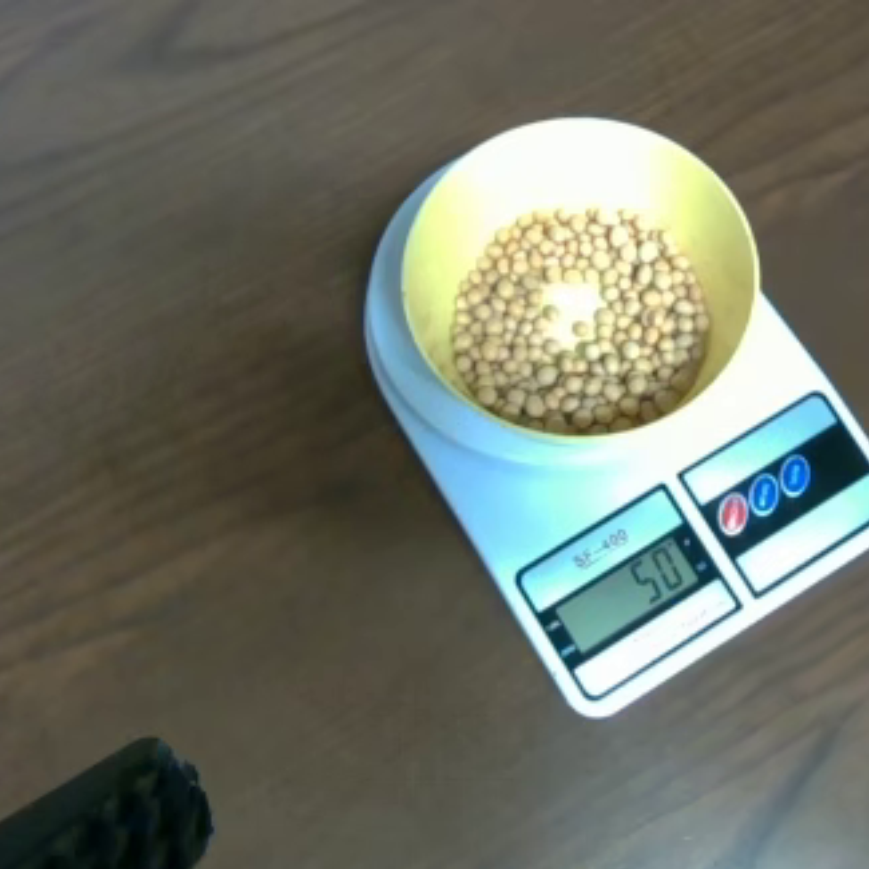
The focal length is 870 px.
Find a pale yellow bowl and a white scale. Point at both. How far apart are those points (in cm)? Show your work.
Pale yellow bowl: pixel (576, 161), depth ~ 31.4 cm
White scale: pixel (659, 536), depth ~ 32.7 cm
Difference across the image ~ 14.0 cm
Depth difference = 32.7 - 31.4 = 1.3 cm
Distance = sqrt(difference across the image**2 + depth difference**2) = sqrt(14.0**2 + 1.3**2) = 14.1 cm
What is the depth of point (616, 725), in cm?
32.6
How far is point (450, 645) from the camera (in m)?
0.336
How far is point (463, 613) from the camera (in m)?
0.339
